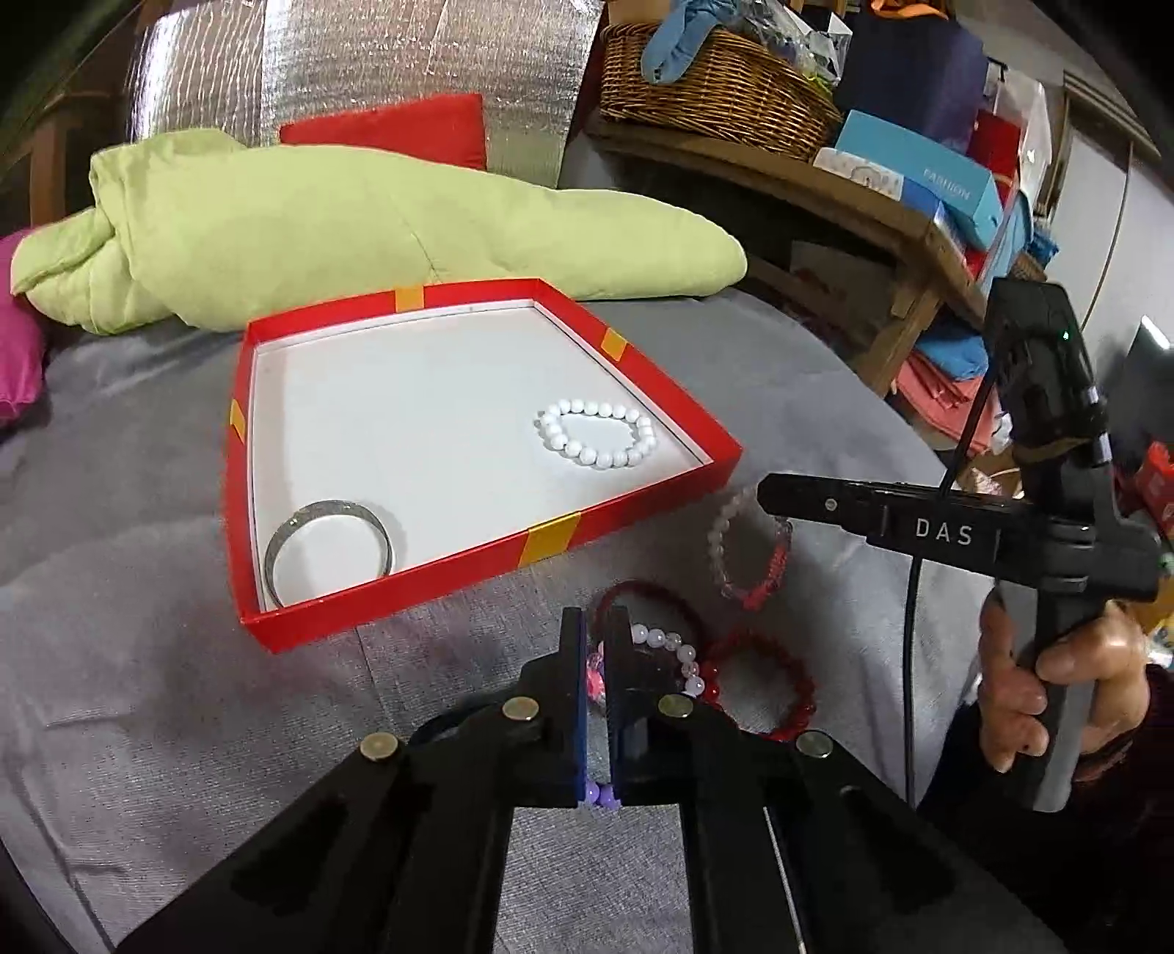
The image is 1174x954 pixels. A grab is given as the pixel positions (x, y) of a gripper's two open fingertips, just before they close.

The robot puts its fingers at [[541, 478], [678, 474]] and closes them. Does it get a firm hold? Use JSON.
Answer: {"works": false, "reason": "slips"}

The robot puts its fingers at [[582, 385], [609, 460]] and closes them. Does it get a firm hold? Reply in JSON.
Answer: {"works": false, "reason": "finger_hits_object"}

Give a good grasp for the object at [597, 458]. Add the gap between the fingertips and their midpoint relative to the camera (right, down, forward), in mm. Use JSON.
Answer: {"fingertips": [[531, 437], [660, 437]], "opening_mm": 84, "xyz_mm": [8, -40, 272]}

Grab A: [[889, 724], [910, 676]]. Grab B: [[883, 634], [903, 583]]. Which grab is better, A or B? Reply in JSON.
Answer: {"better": "B", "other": "slips"}

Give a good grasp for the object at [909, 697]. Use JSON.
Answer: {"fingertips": [[872, 685], [919, 674]]}

